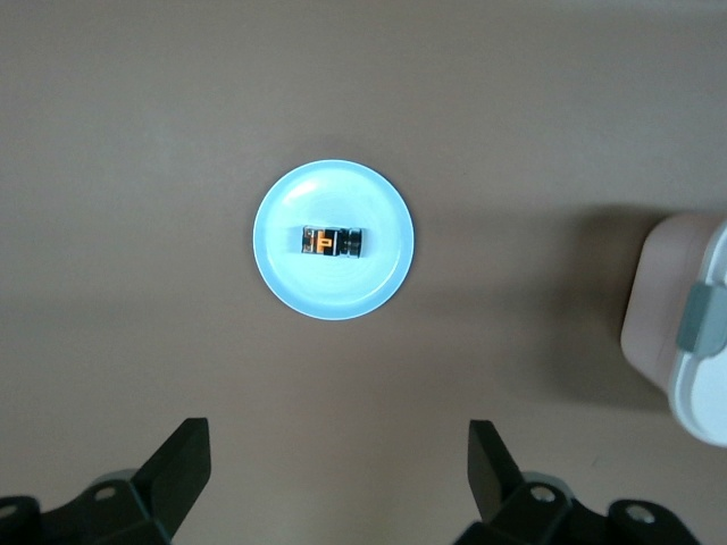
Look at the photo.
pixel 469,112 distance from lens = 49.9 cm
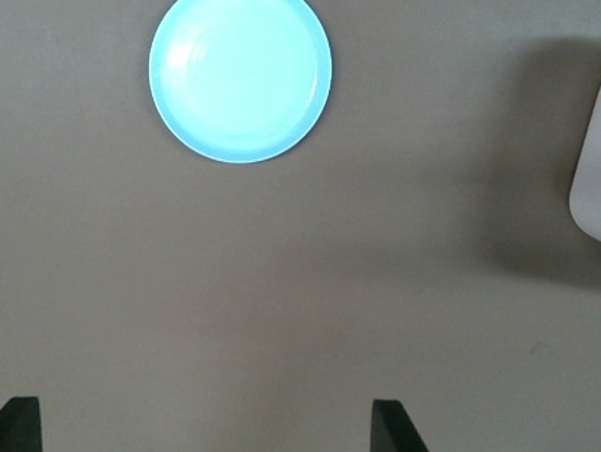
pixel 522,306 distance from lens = 66.1 cm
